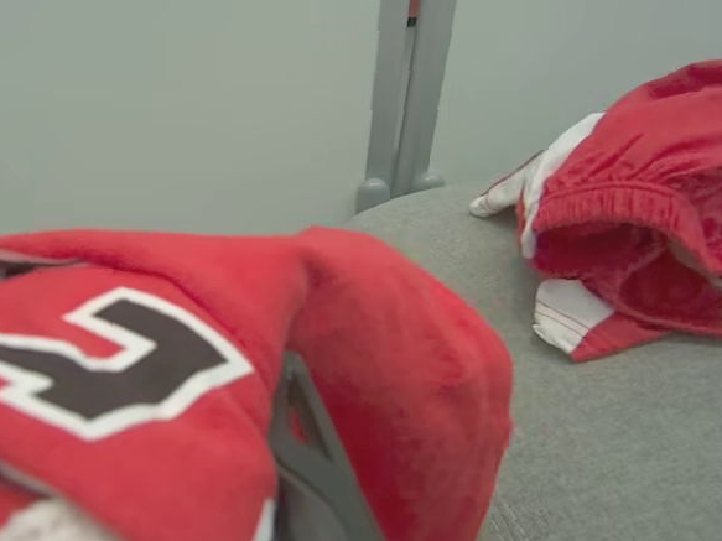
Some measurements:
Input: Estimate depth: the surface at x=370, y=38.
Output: 66.8 cm.
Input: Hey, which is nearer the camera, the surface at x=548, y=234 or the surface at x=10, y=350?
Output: The surface at x=10, y=350.
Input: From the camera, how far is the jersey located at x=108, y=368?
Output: 6.7 cm.
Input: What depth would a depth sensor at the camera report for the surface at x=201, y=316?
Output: 8.2 cm.
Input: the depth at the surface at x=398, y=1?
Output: 65.8 cm.
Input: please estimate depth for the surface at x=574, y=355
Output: 30.6 cm.
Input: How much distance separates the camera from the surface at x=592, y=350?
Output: 30.6 cm.
